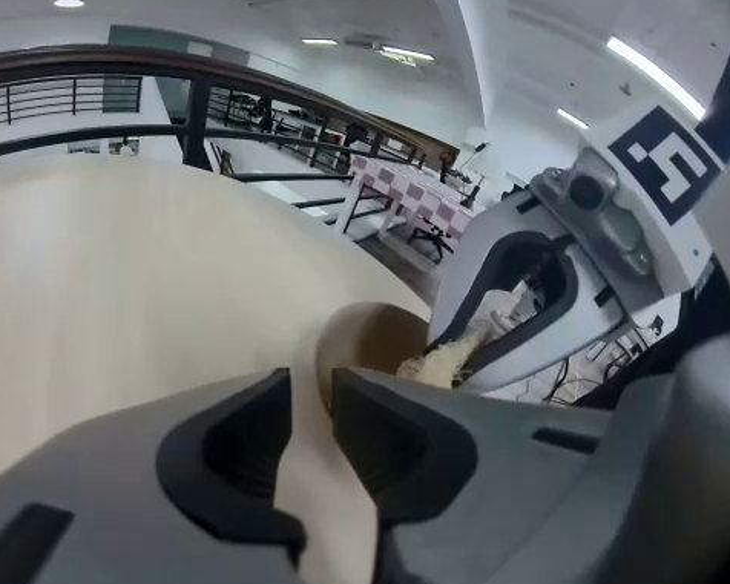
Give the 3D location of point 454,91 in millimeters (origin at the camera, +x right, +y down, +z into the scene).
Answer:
(2514, -4815, 4479)

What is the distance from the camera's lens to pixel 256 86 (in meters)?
0.544

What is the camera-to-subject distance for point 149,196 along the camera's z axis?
20.5 centimetres

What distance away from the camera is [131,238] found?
6.03 inches

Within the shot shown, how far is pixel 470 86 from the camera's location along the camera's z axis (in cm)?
255.0

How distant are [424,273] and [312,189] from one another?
212.9cm

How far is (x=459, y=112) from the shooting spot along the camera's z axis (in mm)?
4726

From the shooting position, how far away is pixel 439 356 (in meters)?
0.114

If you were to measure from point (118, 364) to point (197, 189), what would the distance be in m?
0.293

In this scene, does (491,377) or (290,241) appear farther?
(290,241)

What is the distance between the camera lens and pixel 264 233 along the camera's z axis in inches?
10.45

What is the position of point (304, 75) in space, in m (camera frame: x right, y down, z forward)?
(-1.551, -6.685, 5.134)

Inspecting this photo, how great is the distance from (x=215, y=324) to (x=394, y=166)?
1545 millimetres

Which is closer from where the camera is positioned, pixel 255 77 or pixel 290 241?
pixel 290 241

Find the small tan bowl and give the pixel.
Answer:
(379,336)

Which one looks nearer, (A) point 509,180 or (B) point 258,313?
(B) point 258,313

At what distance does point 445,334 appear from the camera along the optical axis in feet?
0.393

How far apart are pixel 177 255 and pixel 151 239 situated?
3.9cm
